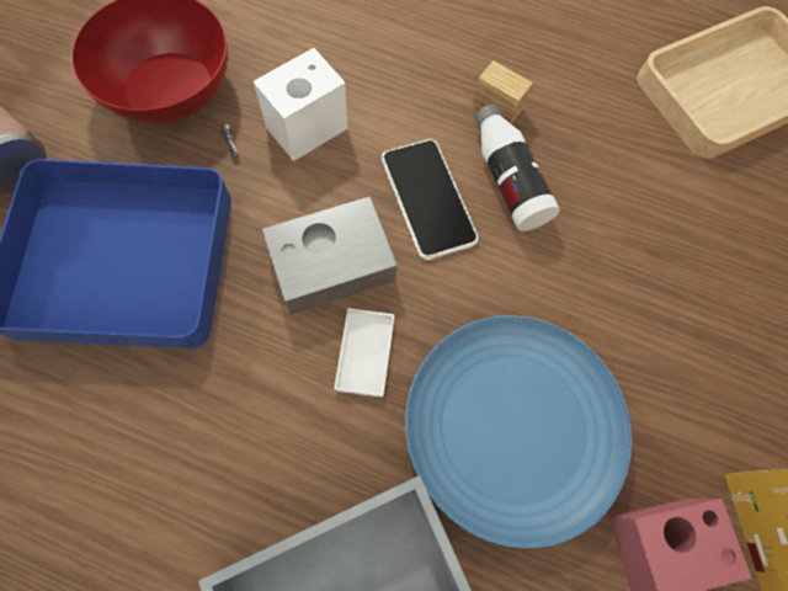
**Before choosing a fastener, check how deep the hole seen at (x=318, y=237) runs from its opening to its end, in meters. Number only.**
0.013

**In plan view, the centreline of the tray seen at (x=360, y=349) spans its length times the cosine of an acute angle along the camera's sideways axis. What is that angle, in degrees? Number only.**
82

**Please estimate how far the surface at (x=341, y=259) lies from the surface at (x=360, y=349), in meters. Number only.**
0.093

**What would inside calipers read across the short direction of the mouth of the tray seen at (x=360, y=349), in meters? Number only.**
0.045

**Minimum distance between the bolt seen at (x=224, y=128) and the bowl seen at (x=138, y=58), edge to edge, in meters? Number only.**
0.026

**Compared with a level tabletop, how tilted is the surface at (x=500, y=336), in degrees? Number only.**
25

